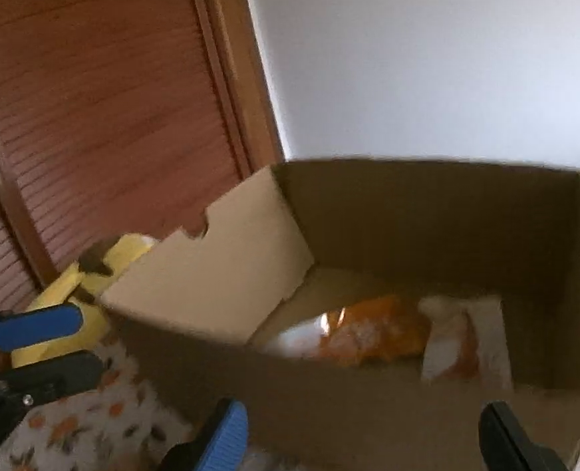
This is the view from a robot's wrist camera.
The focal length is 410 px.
- How much further from the camera does the box near x=374, y=416 appear to be than the spot at pixel x=565, y=416?
- About 54 mm.
- Say which is nearer to the lens: the spot at pixel x=249, y=297 or the spot at pixel x=428, y=458.
- The spot at pixel x=428, y=458 is closest.
- So which is further, the spot at pixel x=422, y=129 or the spot at pixel x=514, y=275?
- That's the spot at pixel x=422, y=129.
- For my depth test, please say which of the spot at pixel x=153, y=85 and the spot at pixel x=263, y=42 is the farther object.
- The spot at pixel x=263, y=42 is farther.
- Tell me how far it is between the spot at pixel x=514, y=275 and the box near x=374, y=416.
- It comes to 242 mm.
